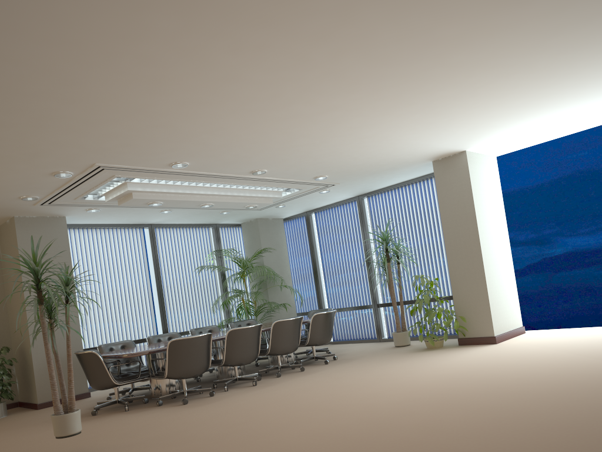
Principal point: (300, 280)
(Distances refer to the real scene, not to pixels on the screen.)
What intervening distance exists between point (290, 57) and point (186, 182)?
4.00 metres

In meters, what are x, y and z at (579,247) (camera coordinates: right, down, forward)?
(16.56, -2.00, 30.77)

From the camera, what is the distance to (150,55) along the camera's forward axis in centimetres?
377

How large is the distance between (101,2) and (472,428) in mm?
3764

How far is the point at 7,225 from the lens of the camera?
8393 mm

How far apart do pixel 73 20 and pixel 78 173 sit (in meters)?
3.47

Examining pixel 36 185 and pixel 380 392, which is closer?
pixel 380 392

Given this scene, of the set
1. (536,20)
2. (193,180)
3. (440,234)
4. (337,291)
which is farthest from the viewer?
(337,291)

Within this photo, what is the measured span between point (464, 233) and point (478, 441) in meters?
5.20

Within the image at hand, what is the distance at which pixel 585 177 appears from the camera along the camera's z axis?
3054cm

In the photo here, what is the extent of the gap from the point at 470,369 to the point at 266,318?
246 inches

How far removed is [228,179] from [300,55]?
374 cm

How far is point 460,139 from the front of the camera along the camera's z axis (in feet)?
24.3

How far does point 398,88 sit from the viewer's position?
16.8 feet

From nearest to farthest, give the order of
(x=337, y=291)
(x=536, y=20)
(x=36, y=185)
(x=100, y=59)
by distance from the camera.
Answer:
(x=100, y=59)
(x=536, y=20)
(x=36, y=185)
(x=337, y=291)

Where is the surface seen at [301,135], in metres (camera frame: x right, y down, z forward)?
(0.01, -1.73, 6.14)

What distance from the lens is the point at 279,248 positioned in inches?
474

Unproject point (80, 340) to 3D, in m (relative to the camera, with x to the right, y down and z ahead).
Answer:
(-3.66, 0.98, 8.61)

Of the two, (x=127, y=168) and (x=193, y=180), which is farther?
(x=193, y=180)

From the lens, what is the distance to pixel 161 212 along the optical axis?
9398 mm

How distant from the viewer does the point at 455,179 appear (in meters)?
8.25

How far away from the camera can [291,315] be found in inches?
475

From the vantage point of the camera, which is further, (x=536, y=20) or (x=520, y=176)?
(x=520, y=176)
